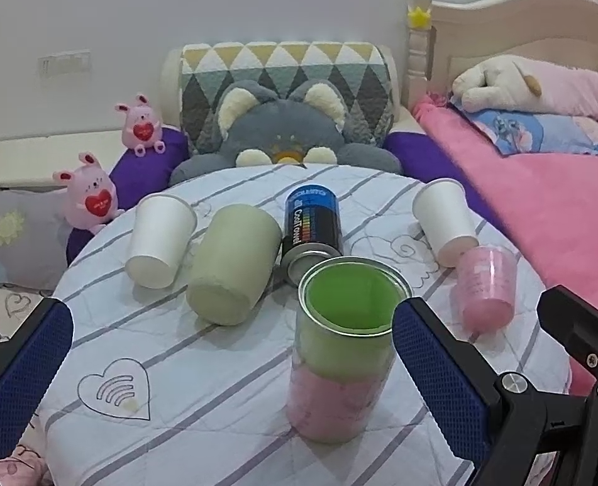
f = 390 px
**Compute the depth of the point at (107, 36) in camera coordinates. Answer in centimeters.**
108.3 centimeters.

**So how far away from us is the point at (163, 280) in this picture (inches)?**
14.4 inches.

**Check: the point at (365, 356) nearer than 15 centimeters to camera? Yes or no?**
No.

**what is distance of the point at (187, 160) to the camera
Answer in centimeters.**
103.9 centimeters.

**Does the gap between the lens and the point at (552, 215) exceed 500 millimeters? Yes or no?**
Yes.

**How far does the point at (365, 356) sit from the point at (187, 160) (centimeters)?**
95.1 centimeters.

